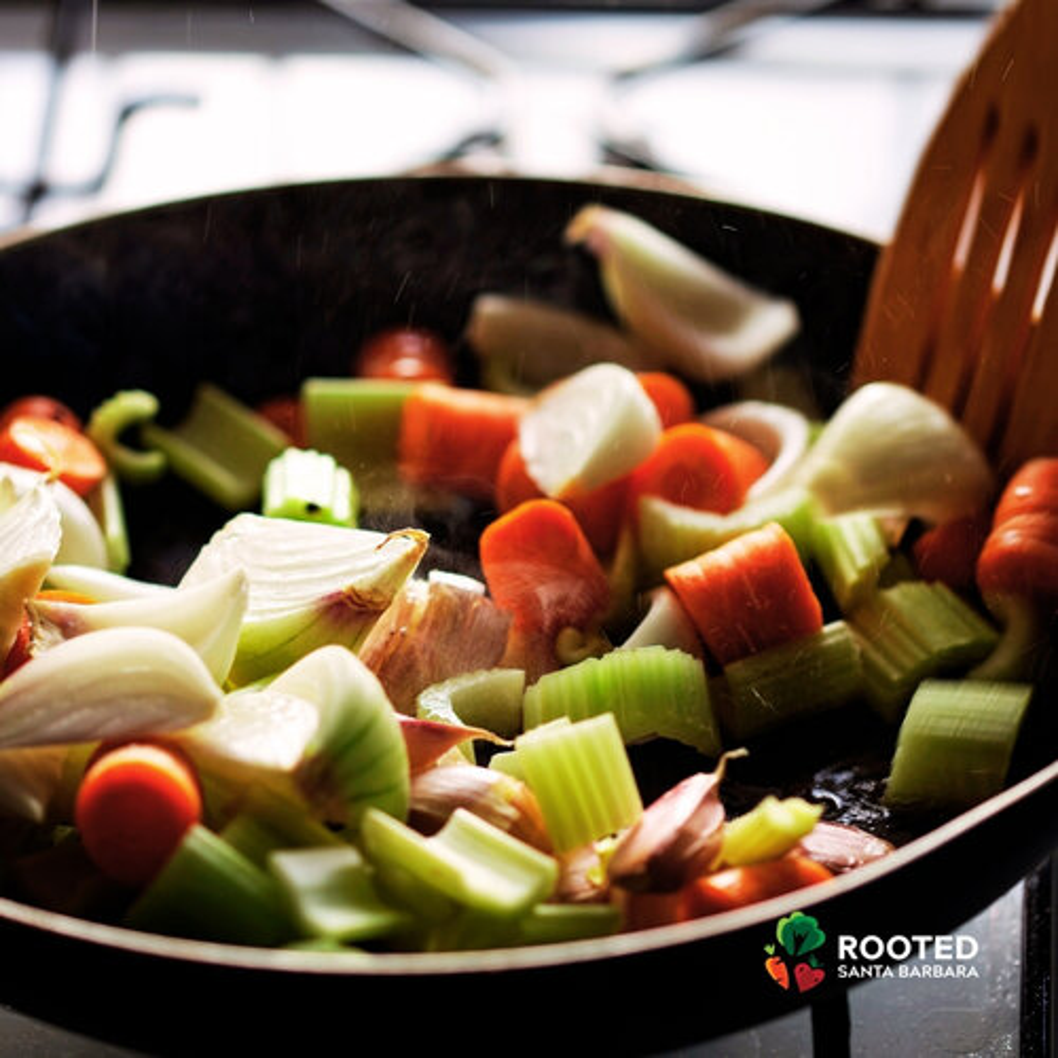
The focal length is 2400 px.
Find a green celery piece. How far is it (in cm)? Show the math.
Position in the image: (633, 697)
Opposite edges: (527, 688), (712, 705)
Span in pixels = √((712 − 527)² + (705 − 688)²) = 186 px
Actual span ≈ 3.7 cm
Depth = focal length × actual span ÷ span in pixels = 2400 × 3.7 ÷ 186 = 47.7 cm
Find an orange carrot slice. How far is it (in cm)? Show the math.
Position in the image: (748, 593)
Opposite edges: (678, 597), (813, 591)
Span in pixels = √((813 − 678)² + (597 − 591)²) = 135 px
Actual span ≈ 2.9 cm
Depth = focal length × actual span ÷ span in pixels = 2400 × 2.9 ÷ 135 = 51.6 cm
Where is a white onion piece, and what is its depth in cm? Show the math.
Position in the image: (682, 299)
Opposite edges: (570, 223), (769, 356)
Span in pixels = √((769 − 570)² + (356 − 223)²) = 239 px
Actual span ≈ 6.2 cm
Depth = focal length × actual span ÷ span in pixels = 2400 × 6.2 ÷ 239 = 62.3 cm
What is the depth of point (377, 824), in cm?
42.1
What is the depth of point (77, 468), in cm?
56.6
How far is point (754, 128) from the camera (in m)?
0.827
